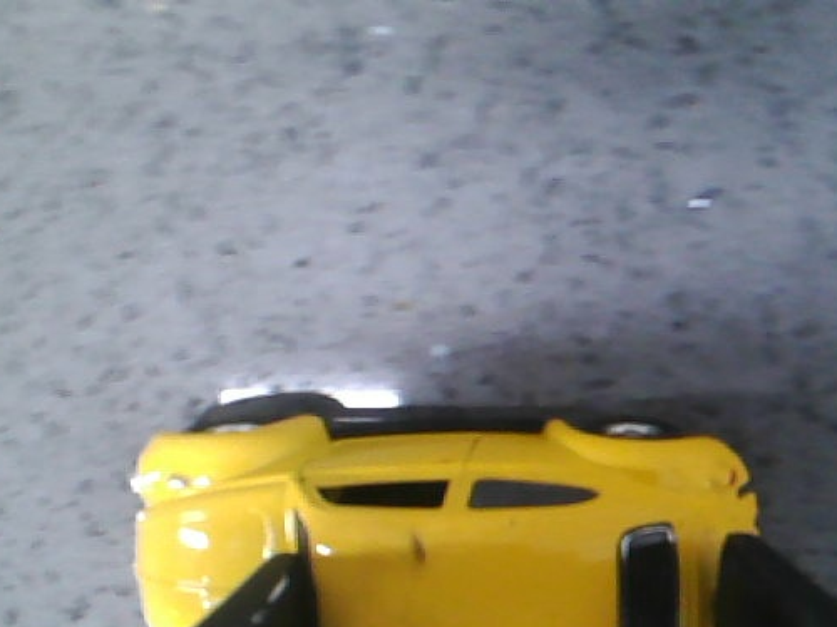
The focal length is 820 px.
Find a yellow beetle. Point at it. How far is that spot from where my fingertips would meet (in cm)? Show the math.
Where the fingertips would meet: at (528, 608), depth ≈ 11.7 cm
Yellow beetle: at (514, 567), depth ≈ 10.8 cm
Ahead = object depth - fingertip depth = 10.8 - 11.7 = -0.9 cm
Right of the fingertips ≈ -0.2 cm
Down from the fingertips ≈ -0.8 cm
Straight-line distance = √(ahead² + right² + down²) = √((-0.9)² + (-0.2)² + (-0.8)²) = 1.2 cm
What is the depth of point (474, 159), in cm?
14.1
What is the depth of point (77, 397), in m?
0.15
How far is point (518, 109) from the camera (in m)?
0.14
